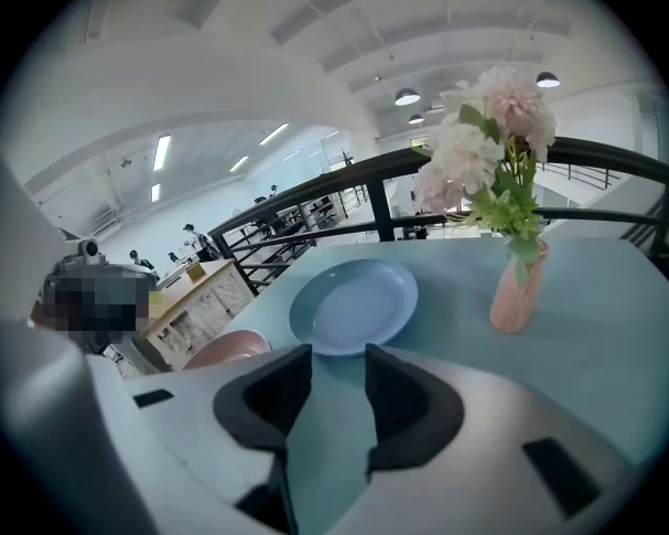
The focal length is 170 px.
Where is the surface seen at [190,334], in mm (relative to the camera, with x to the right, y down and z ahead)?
(-2084, 972, 1873)

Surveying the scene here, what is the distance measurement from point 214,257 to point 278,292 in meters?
5.531

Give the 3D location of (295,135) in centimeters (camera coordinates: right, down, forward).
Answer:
(-121.0, -406.8, 425.0)

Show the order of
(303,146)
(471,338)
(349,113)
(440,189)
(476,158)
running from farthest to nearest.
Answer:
(303,146) → (349,113) → (471,338) → (440,189) → (476,158)

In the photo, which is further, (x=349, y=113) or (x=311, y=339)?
(x=349, y=113)

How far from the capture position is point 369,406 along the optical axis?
170mm

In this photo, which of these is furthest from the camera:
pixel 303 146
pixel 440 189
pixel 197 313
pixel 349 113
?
pixel 303 146

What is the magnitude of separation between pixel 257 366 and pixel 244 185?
6.522 meters

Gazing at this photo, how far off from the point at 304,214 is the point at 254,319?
2283 millimetres

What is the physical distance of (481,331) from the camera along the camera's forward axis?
7.40 inches

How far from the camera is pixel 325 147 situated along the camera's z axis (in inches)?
172.13

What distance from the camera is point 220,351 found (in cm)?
30.3

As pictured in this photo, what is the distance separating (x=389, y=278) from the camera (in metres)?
0.337

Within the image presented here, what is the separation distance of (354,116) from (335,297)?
225.22 inches

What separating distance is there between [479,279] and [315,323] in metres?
0.339

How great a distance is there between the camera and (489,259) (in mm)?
289

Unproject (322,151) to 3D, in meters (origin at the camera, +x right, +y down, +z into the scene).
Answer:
(-0.386, -3.526, 4.449)

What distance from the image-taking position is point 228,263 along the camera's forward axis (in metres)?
1.111

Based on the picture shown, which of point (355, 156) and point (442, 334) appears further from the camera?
point (355, 156)

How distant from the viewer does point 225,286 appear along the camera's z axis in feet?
9.500

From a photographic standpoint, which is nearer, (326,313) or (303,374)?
(303,374)

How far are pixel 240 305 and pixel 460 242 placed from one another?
2.460 meters

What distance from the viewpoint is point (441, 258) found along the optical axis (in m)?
0.358
